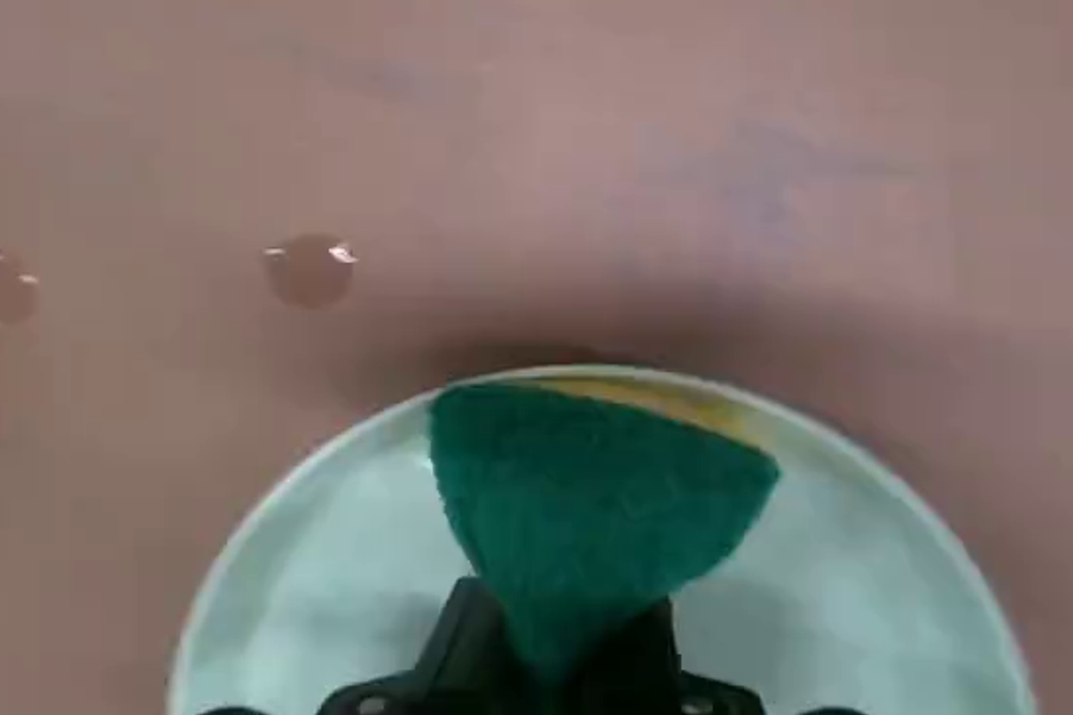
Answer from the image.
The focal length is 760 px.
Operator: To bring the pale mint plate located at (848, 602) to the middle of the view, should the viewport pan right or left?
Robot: right
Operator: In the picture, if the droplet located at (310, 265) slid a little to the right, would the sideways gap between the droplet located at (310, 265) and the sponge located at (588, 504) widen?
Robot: no
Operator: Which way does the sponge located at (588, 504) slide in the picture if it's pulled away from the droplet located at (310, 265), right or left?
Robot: right
